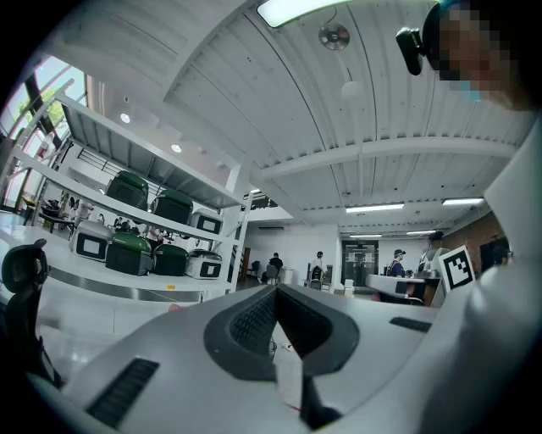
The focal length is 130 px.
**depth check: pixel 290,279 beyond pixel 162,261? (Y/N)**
Y

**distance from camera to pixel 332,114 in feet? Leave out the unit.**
3.8

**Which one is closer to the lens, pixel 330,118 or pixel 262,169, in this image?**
pixel 330,118

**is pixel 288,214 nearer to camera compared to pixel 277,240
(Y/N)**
Y

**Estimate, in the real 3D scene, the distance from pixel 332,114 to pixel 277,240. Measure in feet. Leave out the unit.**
15.4

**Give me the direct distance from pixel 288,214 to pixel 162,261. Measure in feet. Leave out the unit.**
12.1

